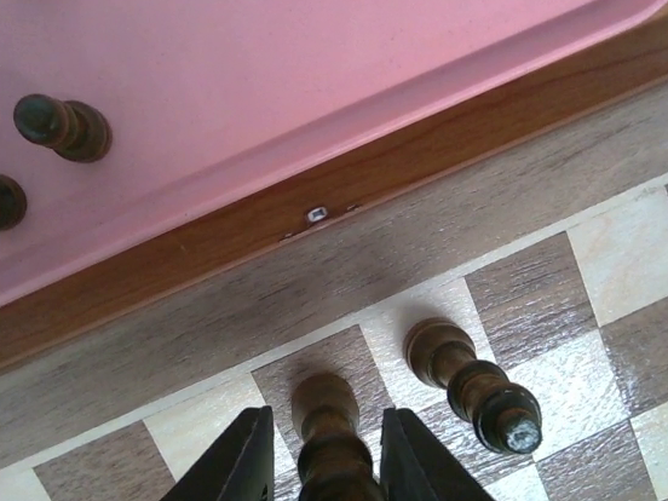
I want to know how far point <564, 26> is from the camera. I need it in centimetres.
About 14.3 cm from the camera.
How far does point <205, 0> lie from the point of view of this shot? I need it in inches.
The camera is 5.2 in from point <205, 0>.
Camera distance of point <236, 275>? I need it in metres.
Depth: 0.119 m.
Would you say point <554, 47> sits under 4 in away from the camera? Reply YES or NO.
NO
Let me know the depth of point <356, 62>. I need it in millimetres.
Its depth is about 139 mm.
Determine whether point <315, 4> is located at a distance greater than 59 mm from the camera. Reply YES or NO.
YES
